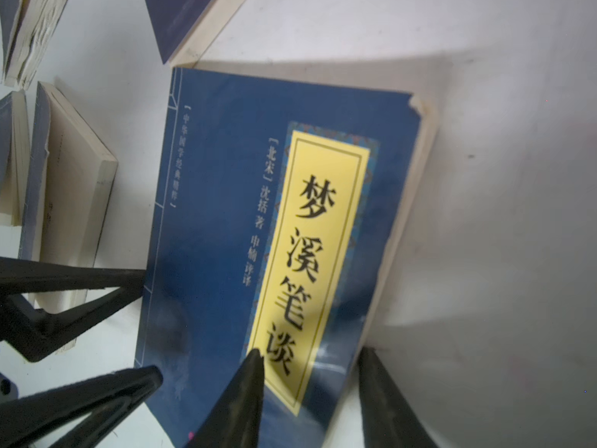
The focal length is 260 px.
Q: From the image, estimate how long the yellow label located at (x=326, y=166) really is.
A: Roughly 0.094 meters.
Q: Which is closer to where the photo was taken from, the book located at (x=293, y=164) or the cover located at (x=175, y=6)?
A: Closer: the book
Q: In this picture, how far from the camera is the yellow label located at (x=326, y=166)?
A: Close to 0.087 meters.
